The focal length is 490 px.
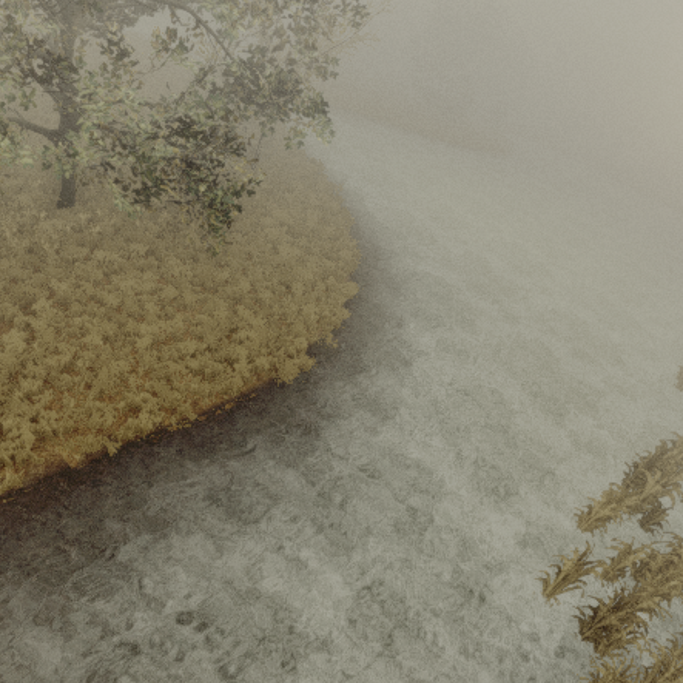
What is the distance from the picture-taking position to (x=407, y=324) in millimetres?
17863

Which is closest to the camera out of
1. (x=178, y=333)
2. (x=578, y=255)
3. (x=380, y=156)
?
(x=178, y=333)

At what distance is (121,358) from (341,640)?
755 cm

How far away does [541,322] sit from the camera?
22168mm

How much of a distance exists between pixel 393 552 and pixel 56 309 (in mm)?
9525

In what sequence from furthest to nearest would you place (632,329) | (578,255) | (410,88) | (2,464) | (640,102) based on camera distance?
(640,102), (410,88), (578,255), (632,329), (2,464)

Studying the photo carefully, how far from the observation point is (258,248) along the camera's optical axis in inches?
699

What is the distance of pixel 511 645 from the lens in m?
10.0

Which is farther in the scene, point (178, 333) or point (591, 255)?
point (591, 255)

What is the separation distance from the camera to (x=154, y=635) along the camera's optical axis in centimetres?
796

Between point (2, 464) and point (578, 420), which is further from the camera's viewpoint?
point (578, 420)

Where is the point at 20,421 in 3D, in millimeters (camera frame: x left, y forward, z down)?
(6129, 9325, 1501)

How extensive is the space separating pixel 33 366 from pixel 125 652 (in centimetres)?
588

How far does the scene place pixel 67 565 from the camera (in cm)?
817

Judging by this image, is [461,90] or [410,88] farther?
[410,88]

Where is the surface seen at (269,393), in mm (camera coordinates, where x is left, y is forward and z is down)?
(1867, 12673, 1292)

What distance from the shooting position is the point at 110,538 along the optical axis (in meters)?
8.72

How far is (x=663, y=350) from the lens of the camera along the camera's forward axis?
24513 millimetres

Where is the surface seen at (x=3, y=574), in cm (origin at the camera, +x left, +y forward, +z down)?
(524, 775, 358)

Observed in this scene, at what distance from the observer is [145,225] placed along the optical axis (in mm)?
16231
